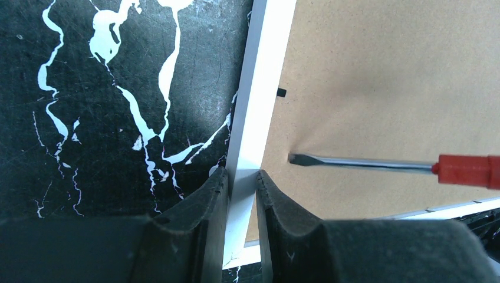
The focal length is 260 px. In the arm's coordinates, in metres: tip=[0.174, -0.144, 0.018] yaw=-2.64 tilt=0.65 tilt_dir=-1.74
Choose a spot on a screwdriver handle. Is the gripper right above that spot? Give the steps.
Screwdriver handle: pixel (466, 170)
Spot straight below the gripper: (241, 174)
Error right in the picture ≈ 0.068 m
Error up in the picture ≈ 0.023 m
Picture right, in the arm's axes = (cos(yaw), sin(yaw)) = (cos(-2.64), sin(-2.64)) = (-0.877, -0.481)
Picture up, in the arm's axes = (-sin(yaw), cos(yaw)) = (0.481, -0.877)
Move = error right × picture right + error up × picture up = 0.068 × (-0.877, -0.481) + 0.023 × (0.481, -0.877) = (-0.049, -0.053) m
Goal = tip + move = (0.174, -0.144) + (-0.049, -0.053) = (0.125, -0.197) m
Distance to move = √((-0.049)² + (-0.053)²) = 0.072 m
Lined up (within 0.02 m)? 0.072 ≥ 0.02, so no
